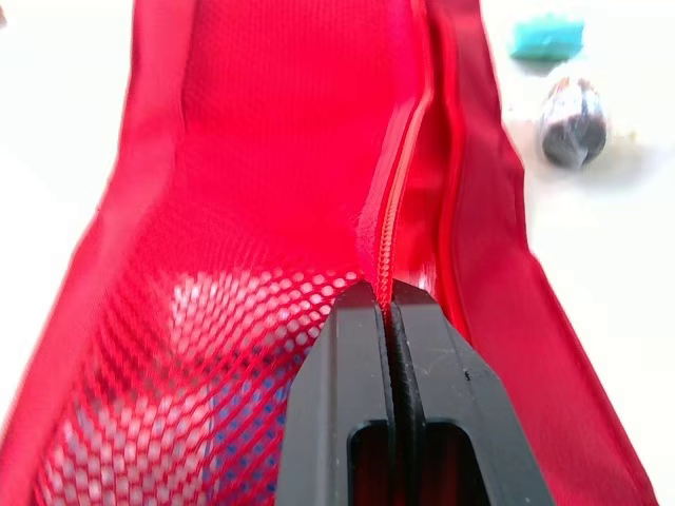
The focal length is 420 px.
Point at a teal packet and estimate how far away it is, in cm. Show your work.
Position in the image: (544, 37)
Edge pixels: (512, 36), (582, 39)
Size in the image = √((582 - 512)² + (39 - 36)²) = 70 px
Physical size ≈ 4.2 cm
Depth = focal length × physical size / size in the image = 420 × 4.2 / 70 = 25.2 cm
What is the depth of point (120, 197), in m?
0.154
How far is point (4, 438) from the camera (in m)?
0.109
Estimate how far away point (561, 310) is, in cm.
15.3
